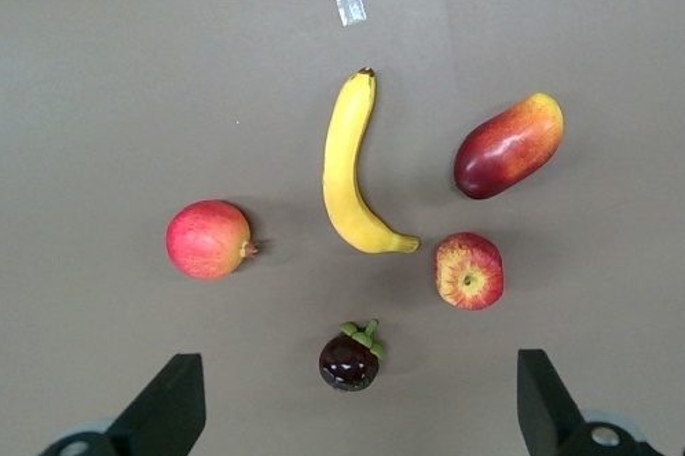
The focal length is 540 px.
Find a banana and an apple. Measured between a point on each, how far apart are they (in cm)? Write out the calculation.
Banana: pixel (354, 168), depth ~ 52.3 cm
Apple: pixel (469, 271), depth ~ 50.0 cm
Difference across the image ~ 14.6 cm
Depth difference = 52.3 - 50.0 = 2.3 cm
Straight-line distance = sqrt(difference across the image**2 + depth difference**2) = sqrt(14.6**2 + 2.3**2) = 14.8 cm
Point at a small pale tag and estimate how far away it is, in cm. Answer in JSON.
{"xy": [351, 7], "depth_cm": 51.9}
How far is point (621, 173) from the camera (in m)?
0.540
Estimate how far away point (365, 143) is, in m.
0.543
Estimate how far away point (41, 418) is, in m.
0.611
